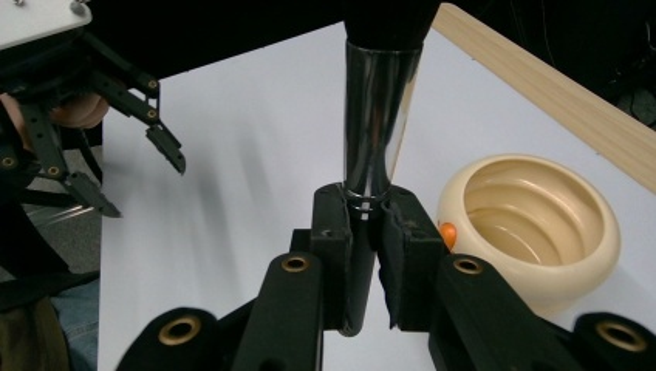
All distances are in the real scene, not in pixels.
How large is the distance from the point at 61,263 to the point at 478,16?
4.858 ft

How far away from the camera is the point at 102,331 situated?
293 mm

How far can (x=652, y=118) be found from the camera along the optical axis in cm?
123.7

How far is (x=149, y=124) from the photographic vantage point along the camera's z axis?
24.9 cm

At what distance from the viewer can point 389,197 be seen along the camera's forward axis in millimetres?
94

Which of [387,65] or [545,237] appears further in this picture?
[545,237]

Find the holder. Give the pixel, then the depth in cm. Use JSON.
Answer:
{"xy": [533, 224], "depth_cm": 26.0}

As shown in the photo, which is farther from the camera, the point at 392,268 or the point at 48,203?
the point at 48,203

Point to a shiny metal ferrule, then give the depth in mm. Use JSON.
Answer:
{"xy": [375, 125], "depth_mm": 77}

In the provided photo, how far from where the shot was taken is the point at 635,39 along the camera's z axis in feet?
3.596

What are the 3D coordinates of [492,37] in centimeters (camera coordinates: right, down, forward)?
(25.6, -22.9, 51.8)

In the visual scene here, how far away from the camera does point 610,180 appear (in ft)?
1.046

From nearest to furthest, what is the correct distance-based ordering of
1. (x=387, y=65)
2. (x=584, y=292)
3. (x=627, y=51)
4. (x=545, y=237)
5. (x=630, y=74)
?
1. (x=387, y=65)
2. (x=584, y=292)
3. (x=545, y=237)
4. (x=627, y=51)
5. (x=630, y=74)

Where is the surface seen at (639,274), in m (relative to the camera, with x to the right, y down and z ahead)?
(0.246, 0.070, 0.263)

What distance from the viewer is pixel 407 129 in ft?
1.282

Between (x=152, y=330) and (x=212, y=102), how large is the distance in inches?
17.90

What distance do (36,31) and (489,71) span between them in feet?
1.483

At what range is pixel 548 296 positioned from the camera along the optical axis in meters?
0.185

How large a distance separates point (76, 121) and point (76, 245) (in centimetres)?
113.6
